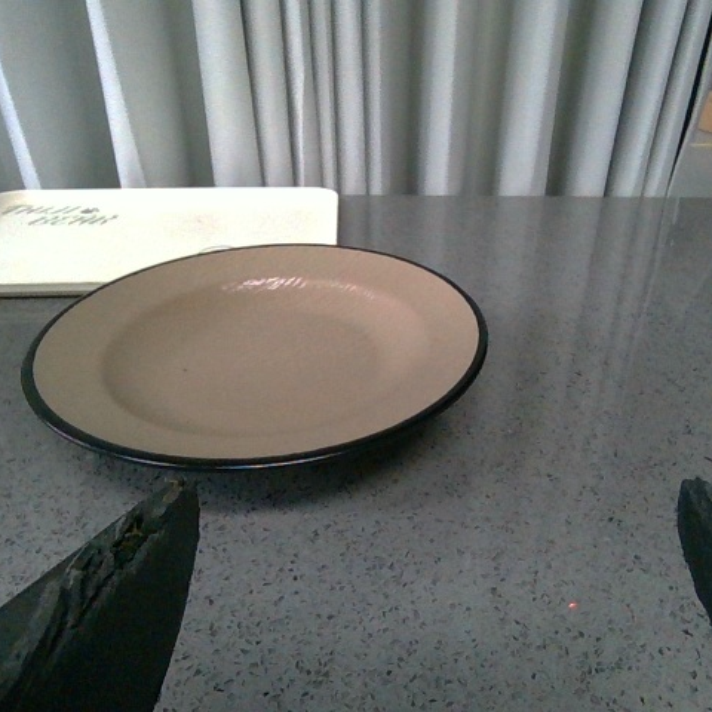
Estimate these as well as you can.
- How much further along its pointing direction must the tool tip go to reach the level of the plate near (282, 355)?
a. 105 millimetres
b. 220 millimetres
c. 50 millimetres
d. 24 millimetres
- b
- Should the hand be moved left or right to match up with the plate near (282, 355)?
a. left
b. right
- a
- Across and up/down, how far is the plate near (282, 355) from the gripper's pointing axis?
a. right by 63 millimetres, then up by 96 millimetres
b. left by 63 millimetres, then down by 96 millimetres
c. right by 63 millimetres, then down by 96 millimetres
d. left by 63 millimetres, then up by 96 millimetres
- b
